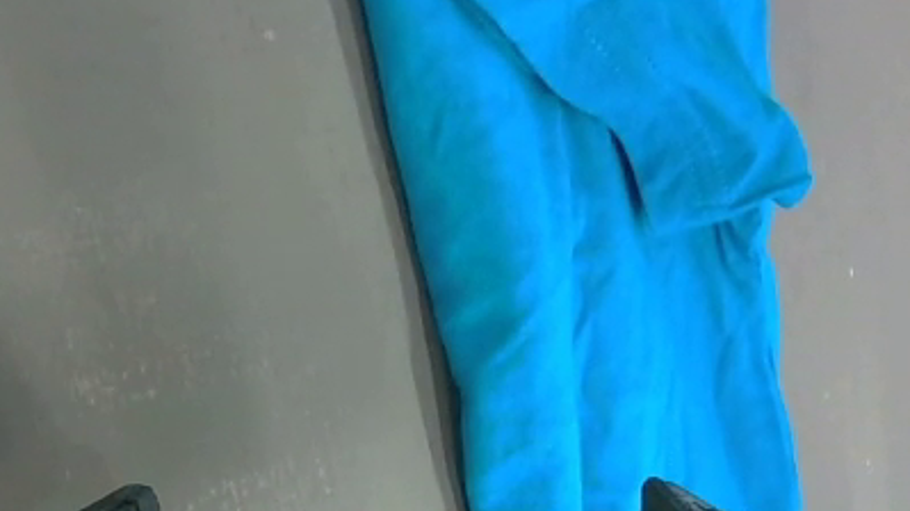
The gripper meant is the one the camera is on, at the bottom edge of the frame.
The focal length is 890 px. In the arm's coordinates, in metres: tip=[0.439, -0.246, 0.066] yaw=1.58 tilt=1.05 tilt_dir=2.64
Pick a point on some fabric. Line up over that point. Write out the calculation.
Fabric: pixel (598, 151)
Going straight down, the gripper lands at: (254, 483)
Error right in the image ≈ 0.085 m
Error up in the image ≈ 0.077 m
Image right, in the arm's axes = (cos(yaw), sin(yaw)) = (cos(1.58), sin(1.58)) = (-0.009, 1.000)
Image up, in the arm's axes = (-sin(yaw), cos(yaw)) = (-1.000, -0.009)
Move = error right × image right + error up × image up = 0.085 × (-0.009, 1.000) + 0.077 × (-1.000, -0.009) = (-0.078, 0.084) m
Goal = tip + move = (0.439, -0.246) + (-0.078, 0.084) = (0.361, -0.162) m
Distance to move = √((-0.078)² + 0.084²) = 0.115 m
Lined up before the move (within 0.02 m)? 0.115 ≥ 0.02, so no
